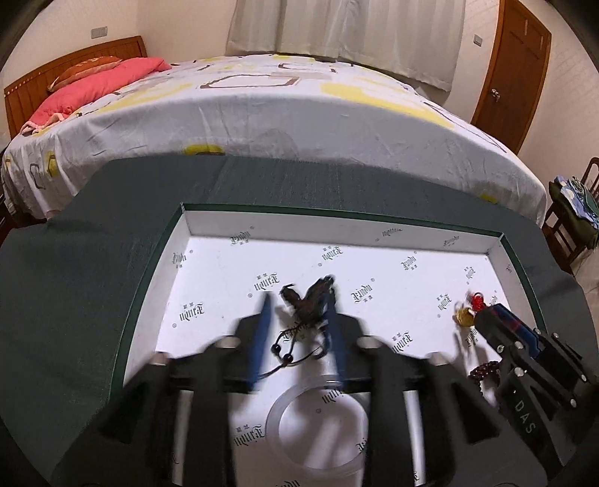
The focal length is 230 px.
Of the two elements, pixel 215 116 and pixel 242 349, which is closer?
pixel 242 349

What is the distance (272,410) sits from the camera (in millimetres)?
106

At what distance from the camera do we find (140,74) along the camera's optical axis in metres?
0.749

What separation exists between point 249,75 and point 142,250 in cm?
54.7

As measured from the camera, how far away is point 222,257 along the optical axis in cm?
17.6

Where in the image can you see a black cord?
[312, 304]

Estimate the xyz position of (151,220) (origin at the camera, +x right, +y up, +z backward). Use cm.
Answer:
(-15.4, 2.3, -20.3)

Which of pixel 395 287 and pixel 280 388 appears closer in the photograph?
pixel 280 388

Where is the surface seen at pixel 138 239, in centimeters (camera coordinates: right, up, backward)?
(-15.3, 0.3, -18.2)

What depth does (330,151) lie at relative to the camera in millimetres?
343

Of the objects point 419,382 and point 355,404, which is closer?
point 419,382

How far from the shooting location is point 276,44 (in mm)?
1150

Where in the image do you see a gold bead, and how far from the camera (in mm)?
(464,318), 151 mm

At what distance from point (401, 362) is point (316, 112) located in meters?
0.346

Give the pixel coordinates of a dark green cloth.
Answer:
[75,262]

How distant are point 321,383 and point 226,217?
0.138 meters

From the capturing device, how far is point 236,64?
2.510 ft

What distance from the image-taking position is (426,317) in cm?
15.5

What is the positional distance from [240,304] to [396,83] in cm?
124.6

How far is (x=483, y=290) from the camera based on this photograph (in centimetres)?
17.4
